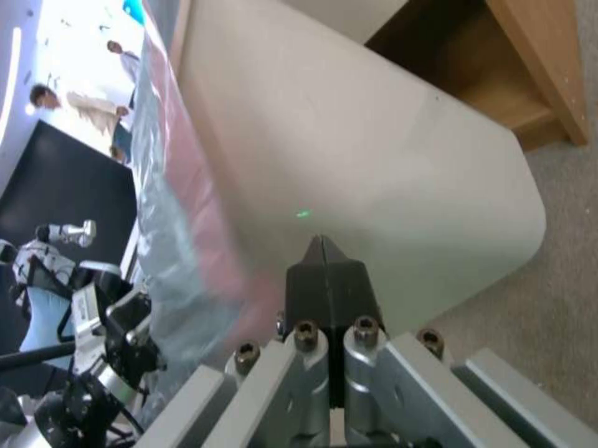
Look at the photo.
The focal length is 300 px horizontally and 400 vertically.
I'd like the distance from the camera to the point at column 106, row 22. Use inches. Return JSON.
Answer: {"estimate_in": 188.8}
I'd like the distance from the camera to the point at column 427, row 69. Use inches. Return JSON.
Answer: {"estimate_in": 22.6}
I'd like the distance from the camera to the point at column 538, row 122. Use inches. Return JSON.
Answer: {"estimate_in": 15.5}
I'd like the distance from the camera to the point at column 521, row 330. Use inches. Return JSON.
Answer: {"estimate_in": 15.2}
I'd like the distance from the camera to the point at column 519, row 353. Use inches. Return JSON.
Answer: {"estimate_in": 14.9}
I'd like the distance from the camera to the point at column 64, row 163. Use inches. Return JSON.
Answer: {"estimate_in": 185.6}
